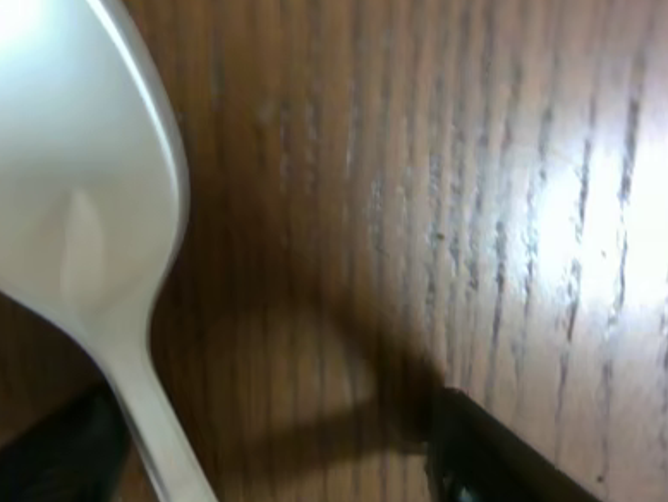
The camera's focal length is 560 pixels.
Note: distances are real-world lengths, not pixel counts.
spatial distance the point at (24, 81) to the point at (538, 341)	8.6 cm
camera depth of the point at (24, 81)	6.7 cm
the point at (52, 179) z distance from camera	7.2 cm
the point at (538, 341) camera depth	9.5 cm
Distance (the point at (414, 420), the point at (528, 138))	5.0 cm
viewer distance to the point at (414, 420)	9.9 cm
distance camera to the point at (528, 138)	8.1 cm
